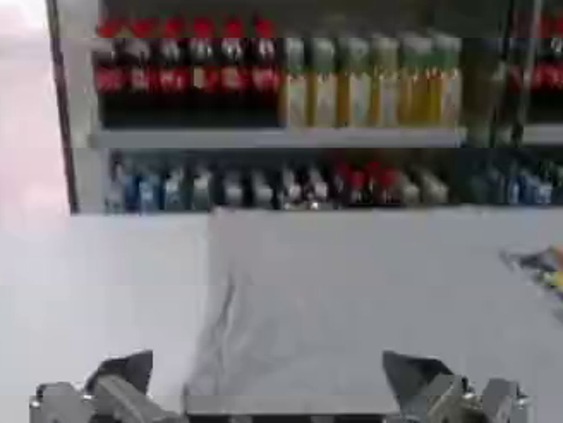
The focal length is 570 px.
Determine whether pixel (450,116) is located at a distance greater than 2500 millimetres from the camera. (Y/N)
N

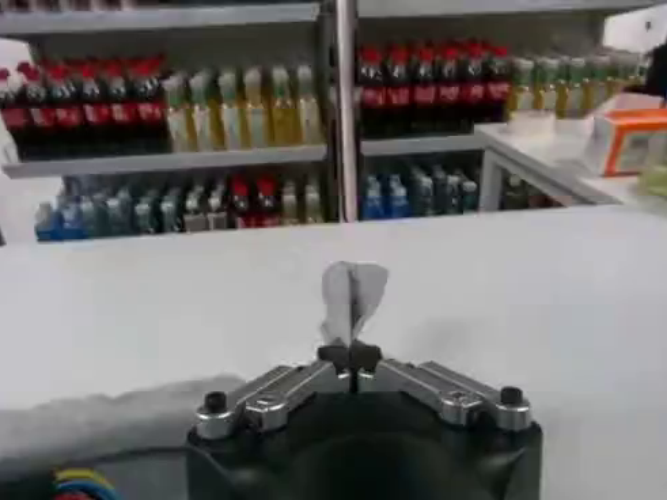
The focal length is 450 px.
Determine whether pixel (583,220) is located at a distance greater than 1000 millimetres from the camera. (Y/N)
N

